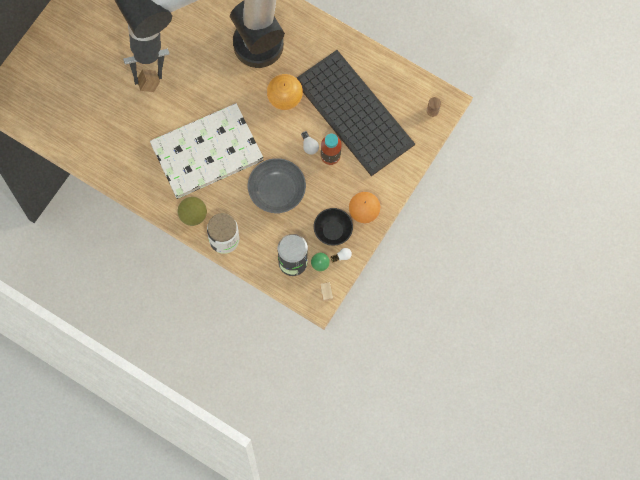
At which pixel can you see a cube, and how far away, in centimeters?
[148,80], 314.3 centimeters

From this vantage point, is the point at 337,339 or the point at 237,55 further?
the point at 337,339

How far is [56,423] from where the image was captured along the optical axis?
12.854ft

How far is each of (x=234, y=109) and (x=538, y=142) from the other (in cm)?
127.4

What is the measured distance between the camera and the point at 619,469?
3900 mm

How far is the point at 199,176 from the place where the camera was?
3.20 meters

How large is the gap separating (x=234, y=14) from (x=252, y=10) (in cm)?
11.4

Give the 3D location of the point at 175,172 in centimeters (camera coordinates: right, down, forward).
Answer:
(-33.4, -15.6, 319.9)

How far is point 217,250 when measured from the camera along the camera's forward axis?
314.4 centimetres

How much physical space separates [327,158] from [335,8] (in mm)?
1236

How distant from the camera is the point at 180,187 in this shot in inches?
125.55

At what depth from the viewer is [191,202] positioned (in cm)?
313.0

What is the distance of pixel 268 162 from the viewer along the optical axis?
125.99 inches

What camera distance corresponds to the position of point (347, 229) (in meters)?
3.17

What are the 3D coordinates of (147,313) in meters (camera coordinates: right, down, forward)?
(-0.501, 0.213, 4.015)

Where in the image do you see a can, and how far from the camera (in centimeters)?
[292,254], 303.8 centimeters

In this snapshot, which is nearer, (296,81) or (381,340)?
(296,81)

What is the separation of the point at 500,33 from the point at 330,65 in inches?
45.66
